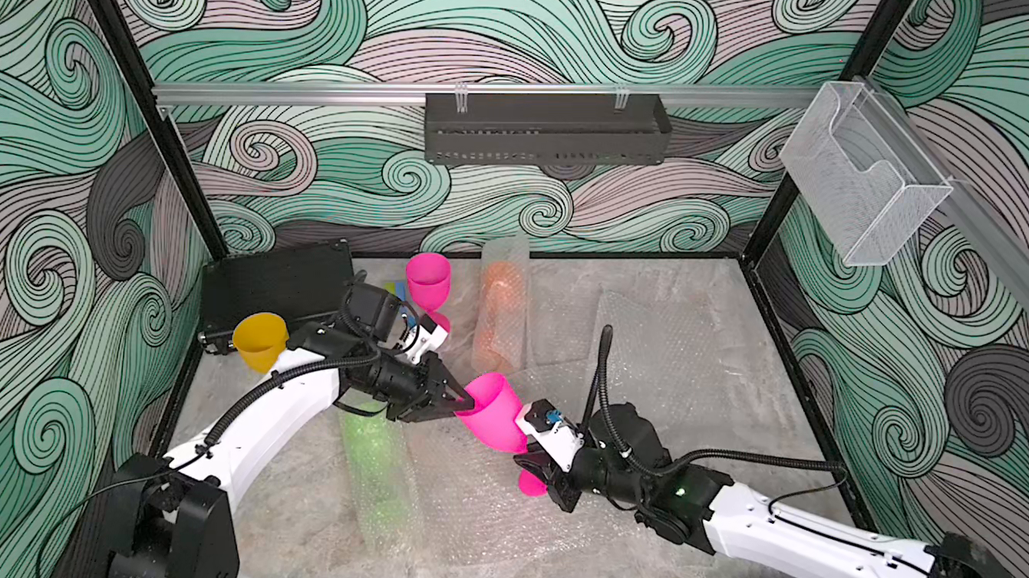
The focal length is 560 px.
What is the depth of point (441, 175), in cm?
113.3
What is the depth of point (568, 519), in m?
0.871
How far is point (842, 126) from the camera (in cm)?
93.8
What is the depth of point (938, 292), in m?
0.799
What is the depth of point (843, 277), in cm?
99.7
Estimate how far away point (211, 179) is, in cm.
113.5
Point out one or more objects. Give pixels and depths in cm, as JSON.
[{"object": "black case box", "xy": [312, 282], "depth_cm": 120.4}]
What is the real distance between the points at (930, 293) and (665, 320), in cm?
41.3
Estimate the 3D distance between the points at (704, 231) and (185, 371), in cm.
113.5
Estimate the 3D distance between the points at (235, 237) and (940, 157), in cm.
126.2
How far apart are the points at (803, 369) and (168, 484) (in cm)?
111.7
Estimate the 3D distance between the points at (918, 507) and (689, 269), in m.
0.570
